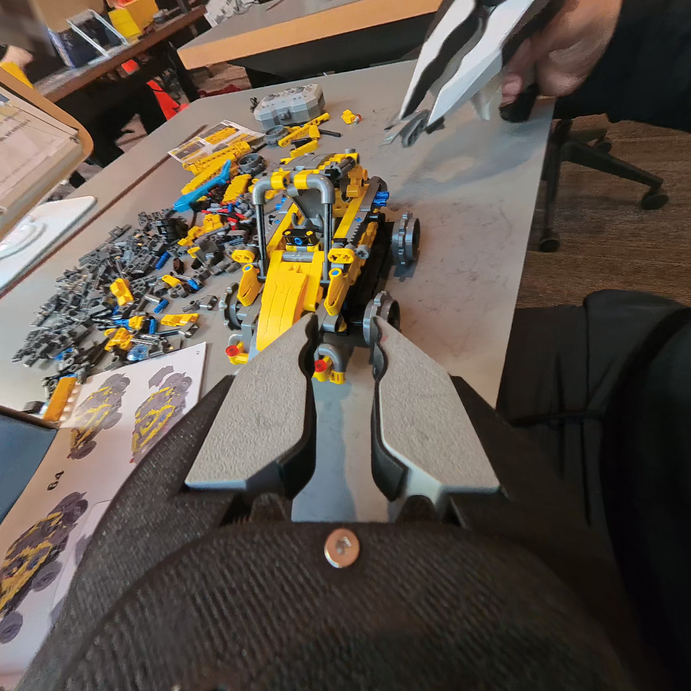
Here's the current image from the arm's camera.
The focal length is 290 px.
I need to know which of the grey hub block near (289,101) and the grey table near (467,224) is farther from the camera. The grey hub block.
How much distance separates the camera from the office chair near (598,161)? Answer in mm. 1019 millimeters.
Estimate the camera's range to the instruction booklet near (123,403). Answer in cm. 22.7 centimeters.
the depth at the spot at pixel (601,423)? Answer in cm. 22.3 centimeters.
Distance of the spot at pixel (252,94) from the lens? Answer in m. 0.612 meters.
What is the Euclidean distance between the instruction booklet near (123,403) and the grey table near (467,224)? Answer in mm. 314 millimeters.
